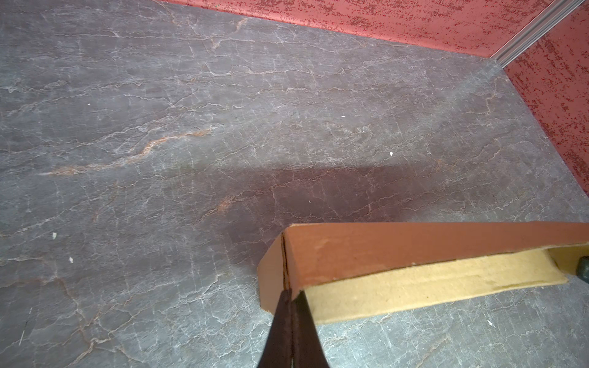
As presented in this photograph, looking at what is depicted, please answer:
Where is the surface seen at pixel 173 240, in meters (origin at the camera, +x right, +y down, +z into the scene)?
(-0.127, 0.058, 0.221)

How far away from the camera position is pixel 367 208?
11.56 inches

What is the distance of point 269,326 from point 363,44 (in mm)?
511

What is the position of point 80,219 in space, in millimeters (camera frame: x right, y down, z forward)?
(-214, 35, 209)

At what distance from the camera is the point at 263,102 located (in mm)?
321

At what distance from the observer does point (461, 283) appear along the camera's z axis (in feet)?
0.39

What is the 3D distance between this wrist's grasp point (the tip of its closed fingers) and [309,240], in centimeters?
2.8

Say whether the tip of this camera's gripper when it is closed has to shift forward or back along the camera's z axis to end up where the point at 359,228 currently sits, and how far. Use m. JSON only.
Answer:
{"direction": "forward", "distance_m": 0.027}

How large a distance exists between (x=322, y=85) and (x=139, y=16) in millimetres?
312

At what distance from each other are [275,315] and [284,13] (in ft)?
1.65

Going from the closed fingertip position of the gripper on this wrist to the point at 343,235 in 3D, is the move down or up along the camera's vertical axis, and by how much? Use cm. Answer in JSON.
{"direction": "up", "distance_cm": 2.4}

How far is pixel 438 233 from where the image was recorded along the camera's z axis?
130mm

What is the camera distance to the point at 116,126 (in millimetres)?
253

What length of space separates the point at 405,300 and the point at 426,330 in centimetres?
20.6

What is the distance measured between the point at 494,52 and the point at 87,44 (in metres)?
0.93

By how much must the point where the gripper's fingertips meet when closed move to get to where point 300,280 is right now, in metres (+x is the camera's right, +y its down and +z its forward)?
(0.004, -0.012, -0.005)

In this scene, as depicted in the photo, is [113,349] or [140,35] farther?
[140,35]

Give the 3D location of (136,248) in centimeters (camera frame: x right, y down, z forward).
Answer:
(-15.8, 6.3, 21.0)

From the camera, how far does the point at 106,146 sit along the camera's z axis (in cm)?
24.1

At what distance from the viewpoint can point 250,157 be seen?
280 millimetres

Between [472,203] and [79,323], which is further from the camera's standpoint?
[472,203]

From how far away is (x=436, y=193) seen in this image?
334 mm

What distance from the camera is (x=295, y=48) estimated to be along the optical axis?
1.276ft

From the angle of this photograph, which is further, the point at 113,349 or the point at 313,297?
the point at 113,349

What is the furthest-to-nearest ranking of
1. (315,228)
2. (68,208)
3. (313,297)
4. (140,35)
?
(140,35)
(68,208)
(315,228)
(313,297)

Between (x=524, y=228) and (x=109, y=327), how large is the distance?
345 millimetres

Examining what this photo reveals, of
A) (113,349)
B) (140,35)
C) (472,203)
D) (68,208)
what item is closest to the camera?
(113,349)
